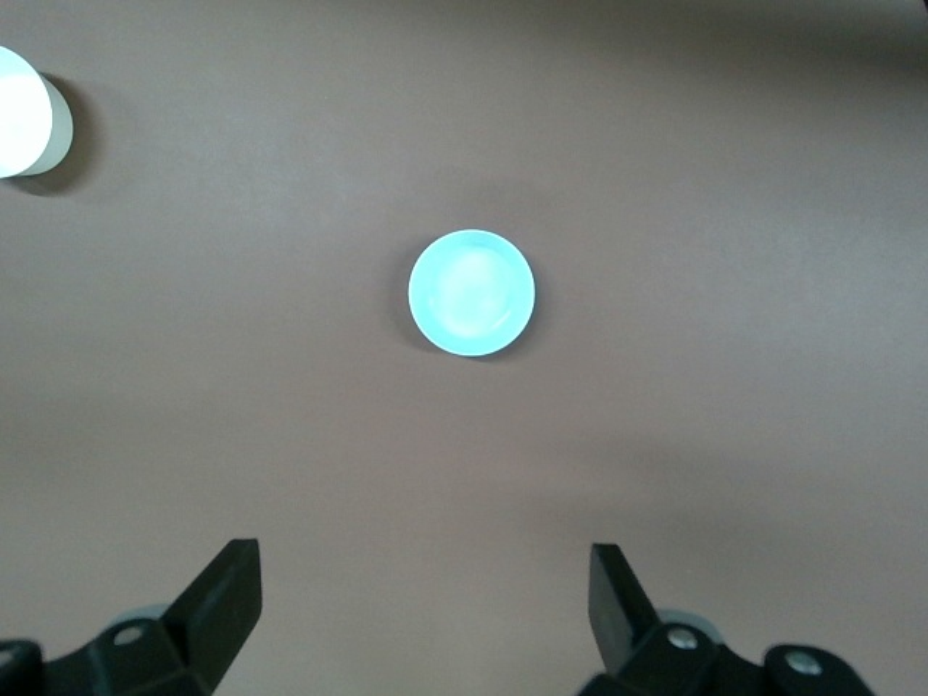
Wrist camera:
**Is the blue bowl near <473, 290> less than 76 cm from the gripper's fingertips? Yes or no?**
yes

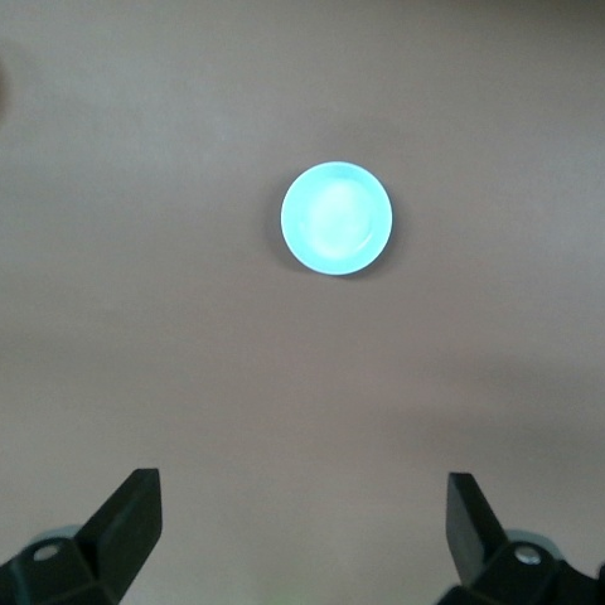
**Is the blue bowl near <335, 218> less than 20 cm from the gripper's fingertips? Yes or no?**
no

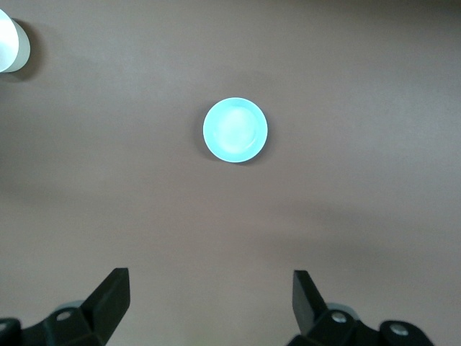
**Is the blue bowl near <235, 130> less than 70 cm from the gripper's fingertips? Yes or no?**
yes

